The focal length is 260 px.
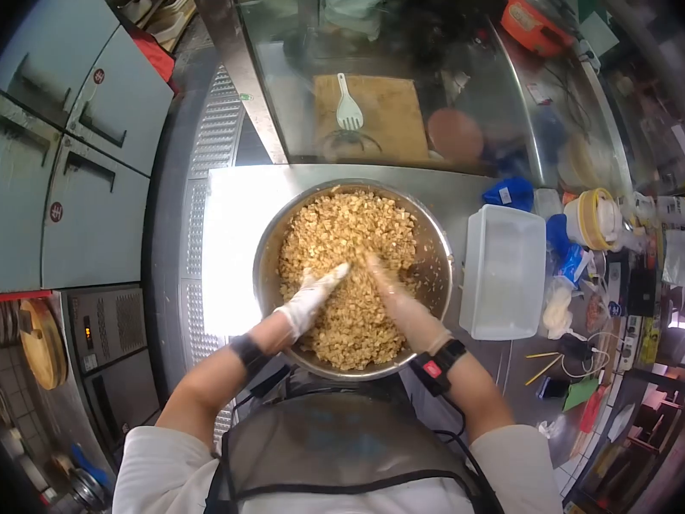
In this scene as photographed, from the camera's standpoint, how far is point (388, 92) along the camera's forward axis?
83.1 centimetres

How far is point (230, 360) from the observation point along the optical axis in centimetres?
32.4

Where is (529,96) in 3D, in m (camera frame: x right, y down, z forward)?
(0.632, -0.544, 0.597)

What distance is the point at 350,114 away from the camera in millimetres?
826

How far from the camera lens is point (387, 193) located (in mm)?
483

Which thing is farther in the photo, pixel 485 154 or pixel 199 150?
pixel 199 150

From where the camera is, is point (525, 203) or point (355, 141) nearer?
point (525, 203)

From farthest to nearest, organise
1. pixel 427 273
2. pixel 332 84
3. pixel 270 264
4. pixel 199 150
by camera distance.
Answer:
pixel 199 150
pixel 332 84
pixel 427 273
pixel 270 264

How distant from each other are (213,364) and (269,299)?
0.174 meters

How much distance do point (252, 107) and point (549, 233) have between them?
2.604 feet

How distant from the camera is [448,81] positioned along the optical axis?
1.214 meters

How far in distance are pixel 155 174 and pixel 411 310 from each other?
62.75 inches

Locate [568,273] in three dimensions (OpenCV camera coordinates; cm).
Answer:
(64.2, 5.2, 54.4)

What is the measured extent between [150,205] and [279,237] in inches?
50.55

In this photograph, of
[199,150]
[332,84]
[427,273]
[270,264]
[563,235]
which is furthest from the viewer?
[199,150]

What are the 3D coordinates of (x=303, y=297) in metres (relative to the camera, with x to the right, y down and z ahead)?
(-0.063, 0.064, 0.416)

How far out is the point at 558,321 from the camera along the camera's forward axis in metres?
0.548

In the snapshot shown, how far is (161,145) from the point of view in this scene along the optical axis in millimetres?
1246

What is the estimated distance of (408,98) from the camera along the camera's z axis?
0.834 m

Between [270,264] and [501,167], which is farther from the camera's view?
[501,167]

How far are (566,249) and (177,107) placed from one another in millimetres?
2169

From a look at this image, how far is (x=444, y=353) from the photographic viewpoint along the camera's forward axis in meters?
0.369

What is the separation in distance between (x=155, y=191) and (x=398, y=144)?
54.76 inches
